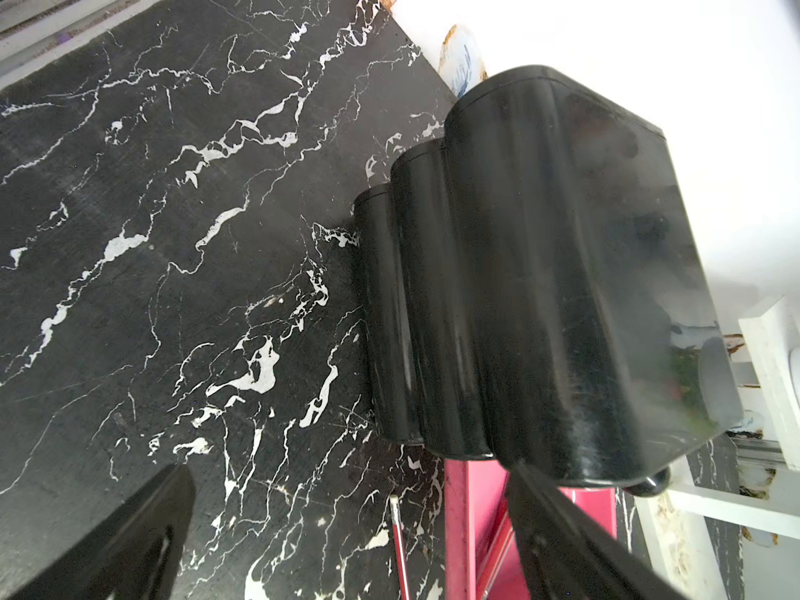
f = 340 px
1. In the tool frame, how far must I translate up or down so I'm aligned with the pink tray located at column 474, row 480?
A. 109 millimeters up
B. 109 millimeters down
B
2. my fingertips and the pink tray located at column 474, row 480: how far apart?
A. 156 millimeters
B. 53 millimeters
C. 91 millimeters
A
